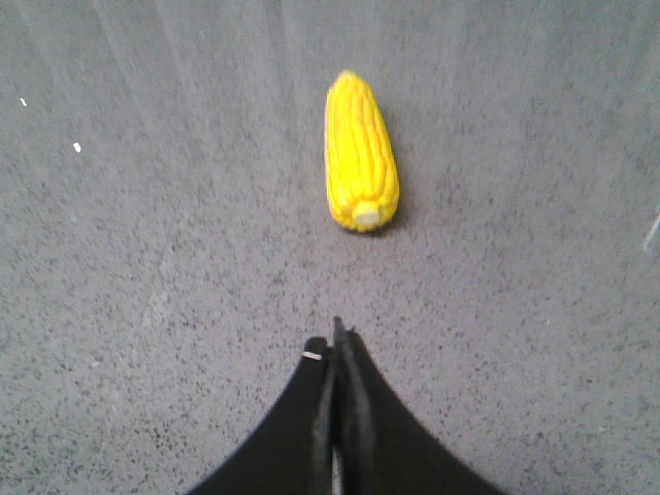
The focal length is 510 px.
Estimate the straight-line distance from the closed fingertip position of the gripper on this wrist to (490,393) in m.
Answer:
0.196

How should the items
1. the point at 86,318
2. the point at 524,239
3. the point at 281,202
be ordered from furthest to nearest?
the point at 281,202
the point at 524,239
the point at 86,318

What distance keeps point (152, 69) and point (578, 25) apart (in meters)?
0.450

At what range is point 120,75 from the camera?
0.526 meters

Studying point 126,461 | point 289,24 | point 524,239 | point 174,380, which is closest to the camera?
point 126,461

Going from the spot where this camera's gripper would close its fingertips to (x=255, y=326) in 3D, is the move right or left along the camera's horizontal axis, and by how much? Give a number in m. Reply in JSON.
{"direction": "left", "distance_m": 0.048}

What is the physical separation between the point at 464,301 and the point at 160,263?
20.8 cm

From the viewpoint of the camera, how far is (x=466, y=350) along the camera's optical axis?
30.1 centimetres

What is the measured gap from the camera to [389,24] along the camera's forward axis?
1.869 feet

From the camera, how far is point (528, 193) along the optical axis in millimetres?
381

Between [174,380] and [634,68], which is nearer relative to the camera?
[174,380]

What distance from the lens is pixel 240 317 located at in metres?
0.324

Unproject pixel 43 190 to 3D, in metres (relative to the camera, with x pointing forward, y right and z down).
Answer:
(0.413, -0.228, -0.036)

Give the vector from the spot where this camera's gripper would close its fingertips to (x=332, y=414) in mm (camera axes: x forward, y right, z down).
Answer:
(-30, -2, -2)

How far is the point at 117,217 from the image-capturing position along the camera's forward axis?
0.389m

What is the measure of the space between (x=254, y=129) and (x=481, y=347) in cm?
27.1

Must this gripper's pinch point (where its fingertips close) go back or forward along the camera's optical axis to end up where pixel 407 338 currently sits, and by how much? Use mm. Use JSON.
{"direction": "forward", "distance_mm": 191}

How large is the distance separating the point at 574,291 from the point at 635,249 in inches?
2.32

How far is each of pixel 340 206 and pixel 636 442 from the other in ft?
0.690

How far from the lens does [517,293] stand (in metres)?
0.325

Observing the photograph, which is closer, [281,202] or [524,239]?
[524,239]

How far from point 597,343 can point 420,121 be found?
23.3 centimetres

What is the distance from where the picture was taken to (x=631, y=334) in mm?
301

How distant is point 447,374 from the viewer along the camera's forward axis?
29.1 cm

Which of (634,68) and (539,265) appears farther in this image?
(634,68)

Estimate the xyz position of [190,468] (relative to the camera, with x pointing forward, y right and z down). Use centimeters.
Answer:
(26.6, -7.1, 12.1)

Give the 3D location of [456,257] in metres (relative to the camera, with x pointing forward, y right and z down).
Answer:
(0.346, 0.088, 0.015)
